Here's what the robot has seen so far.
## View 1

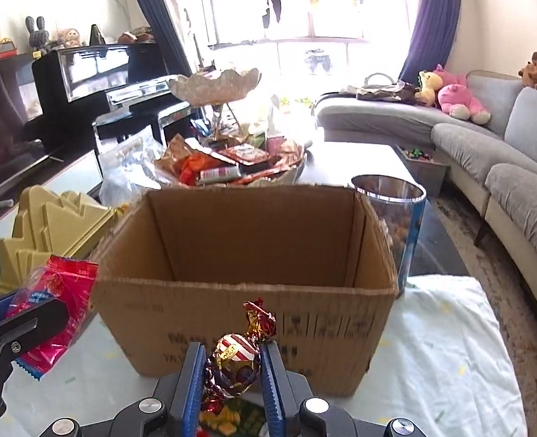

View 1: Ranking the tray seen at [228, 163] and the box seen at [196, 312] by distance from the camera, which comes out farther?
the tray

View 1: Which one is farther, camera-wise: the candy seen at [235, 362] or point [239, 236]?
point [239, 236]

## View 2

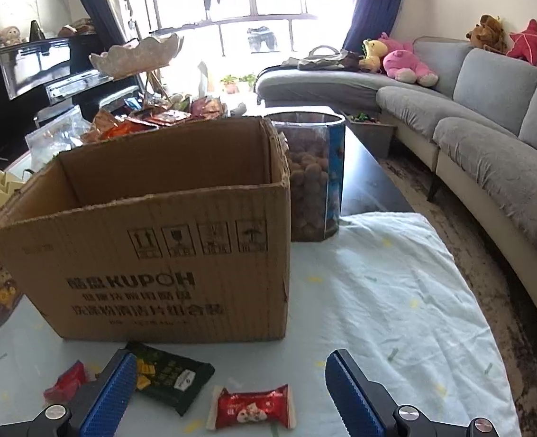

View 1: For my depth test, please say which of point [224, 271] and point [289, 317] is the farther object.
point [224, 271]

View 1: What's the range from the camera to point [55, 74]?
122 cm

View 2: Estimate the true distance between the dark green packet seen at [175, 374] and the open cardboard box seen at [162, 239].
11 cm

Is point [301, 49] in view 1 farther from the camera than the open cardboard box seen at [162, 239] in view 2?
yes

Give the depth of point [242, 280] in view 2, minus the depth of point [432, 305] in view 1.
-14 cm

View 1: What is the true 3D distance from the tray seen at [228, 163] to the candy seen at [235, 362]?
42 cm

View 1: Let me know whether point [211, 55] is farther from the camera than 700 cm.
no

